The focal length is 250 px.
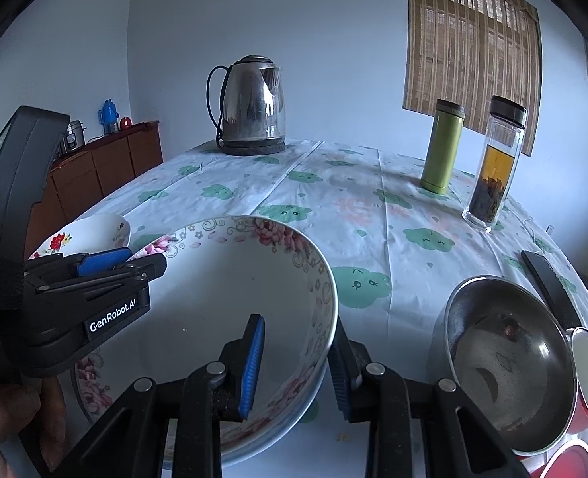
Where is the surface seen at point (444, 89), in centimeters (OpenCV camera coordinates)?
(106.1, -108.3, 124.8)

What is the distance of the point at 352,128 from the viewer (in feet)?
5.261

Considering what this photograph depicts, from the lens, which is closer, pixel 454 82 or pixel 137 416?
pixel 137 416

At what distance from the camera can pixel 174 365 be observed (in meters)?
0.121

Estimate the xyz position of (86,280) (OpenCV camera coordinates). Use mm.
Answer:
(-100, 18, 86)

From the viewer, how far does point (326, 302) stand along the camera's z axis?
108 millimetres

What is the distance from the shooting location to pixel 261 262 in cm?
16.4

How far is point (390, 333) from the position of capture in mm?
165

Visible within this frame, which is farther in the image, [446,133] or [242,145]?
[242,145]

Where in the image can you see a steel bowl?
(516, 363)

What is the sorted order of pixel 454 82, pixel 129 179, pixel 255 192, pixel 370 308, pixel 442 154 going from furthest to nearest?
pixel 129 179 > pixel 454 82 > pixel 442 154 > pixel 255 192 > pixel 370 308

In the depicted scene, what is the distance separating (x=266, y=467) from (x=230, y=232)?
16.3cm

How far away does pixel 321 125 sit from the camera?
1651 millimetres

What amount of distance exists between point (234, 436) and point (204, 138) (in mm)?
2258

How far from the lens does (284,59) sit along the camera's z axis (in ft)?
4.662

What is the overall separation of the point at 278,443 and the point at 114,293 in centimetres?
11.5

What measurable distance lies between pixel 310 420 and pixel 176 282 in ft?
0.437

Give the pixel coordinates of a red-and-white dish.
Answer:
[567, 458]

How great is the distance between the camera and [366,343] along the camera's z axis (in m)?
0.158
